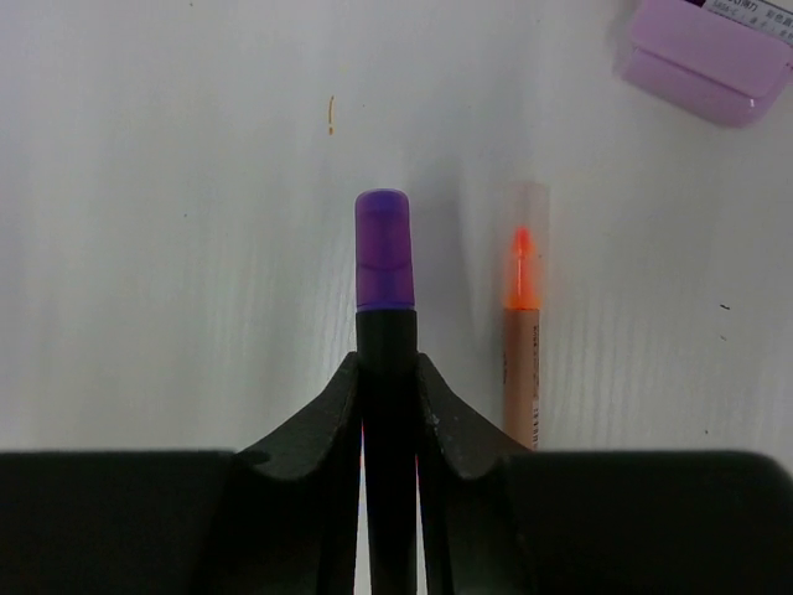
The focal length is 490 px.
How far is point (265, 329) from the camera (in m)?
0.180
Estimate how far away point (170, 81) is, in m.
0.183
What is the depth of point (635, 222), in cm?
15.1
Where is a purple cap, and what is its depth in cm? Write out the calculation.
Location: (384, 272)
Endpoints: (356, 250), (410, 249)
Size in pixels = √((410 - 356)² + (250 - 249)²) = 54 px
Actual size ≈ 1.5 cm
Depth = focal length × actual size / size in pixels = 490 × 1.5 / 54 = 13.6 cm
